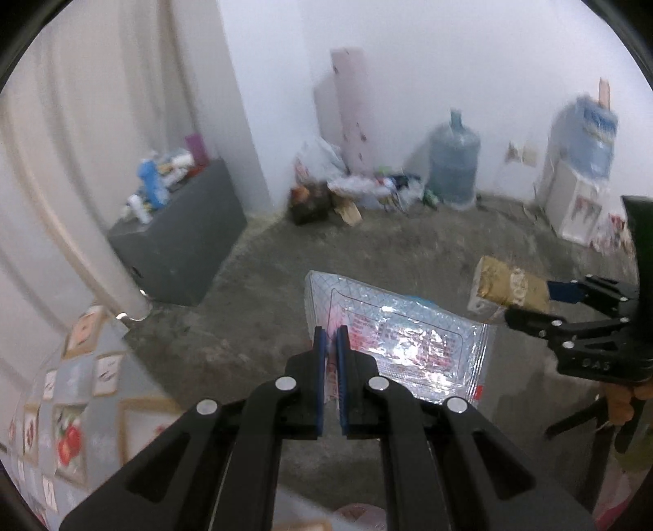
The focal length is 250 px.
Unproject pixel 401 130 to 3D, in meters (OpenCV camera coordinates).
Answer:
(0.393, -0.758, 1.112)

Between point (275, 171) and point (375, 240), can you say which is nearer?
point (375, 240)

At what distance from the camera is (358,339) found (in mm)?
142

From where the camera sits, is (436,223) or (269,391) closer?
(269,391)

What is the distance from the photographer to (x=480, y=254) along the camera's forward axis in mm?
854

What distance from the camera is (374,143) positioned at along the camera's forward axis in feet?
3.78

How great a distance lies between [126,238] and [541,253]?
1640mm

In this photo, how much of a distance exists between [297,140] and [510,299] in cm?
130.5

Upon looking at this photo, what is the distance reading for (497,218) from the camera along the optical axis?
99.2cm

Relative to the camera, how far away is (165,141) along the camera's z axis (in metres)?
0.90

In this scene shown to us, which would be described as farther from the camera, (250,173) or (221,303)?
(250,173)

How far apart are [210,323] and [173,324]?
0.614ft

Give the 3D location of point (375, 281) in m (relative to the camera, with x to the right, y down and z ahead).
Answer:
(0.166, 0.018, 0.844)

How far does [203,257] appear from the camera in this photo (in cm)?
91.2

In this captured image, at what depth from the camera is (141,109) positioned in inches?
27.73

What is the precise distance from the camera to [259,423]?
0.06m

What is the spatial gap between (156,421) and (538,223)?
59.91 inches

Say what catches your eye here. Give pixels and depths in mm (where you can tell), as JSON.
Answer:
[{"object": "tissue pack", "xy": [505, 288], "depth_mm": 152}, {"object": "clear plastic wrapper", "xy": [391, 339]}, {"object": "large water jug", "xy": [454, 163]}, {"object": "water dispenser", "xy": [581, 167]}, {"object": "grey cabinet", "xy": [183, 249], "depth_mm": 801}]
